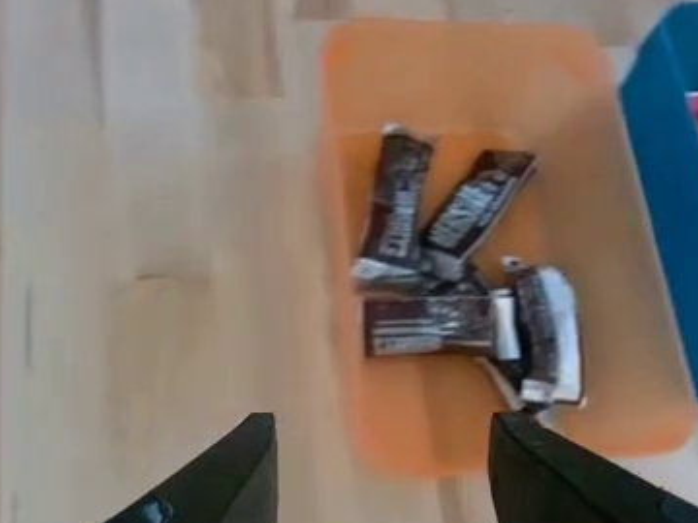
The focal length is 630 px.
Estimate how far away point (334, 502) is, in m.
0.265
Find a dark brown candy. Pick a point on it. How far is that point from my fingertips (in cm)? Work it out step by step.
Where the fingertips would meet: at (403, 447), depth ≈ 10.9 cm
Dark brown candy: at (470, 214), depth ≈ 29.6 cm
Ahead = object depth - fingertip depth = 29.6 - 10.9 = 18.7 cm
Right of the fingertips ≈ 5.0 cm
Down from the fingertips ≈ -7.7 cm
Straight-line distance = √(ahead² + right² + down²) = √(18.7² + 5.0² + (-7.7)²) = 20.8 cm
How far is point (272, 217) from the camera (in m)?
0.297
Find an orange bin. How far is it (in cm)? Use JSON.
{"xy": [487, 84], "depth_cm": 29.7}
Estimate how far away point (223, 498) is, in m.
0.071
